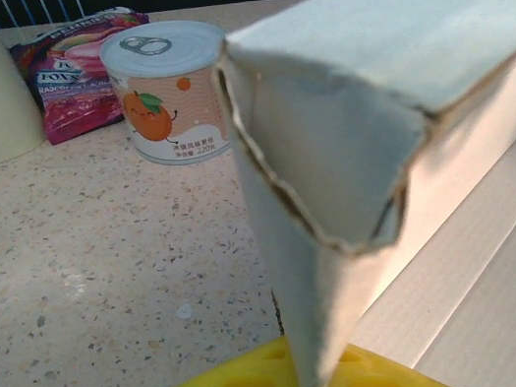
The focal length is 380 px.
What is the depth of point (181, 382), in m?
0.15
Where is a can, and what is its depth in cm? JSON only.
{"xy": [158, 63], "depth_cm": 21.6}
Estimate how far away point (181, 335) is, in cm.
16.5
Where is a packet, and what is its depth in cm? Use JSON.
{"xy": [60, 66], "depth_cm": 27.9}
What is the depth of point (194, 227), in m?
0.21
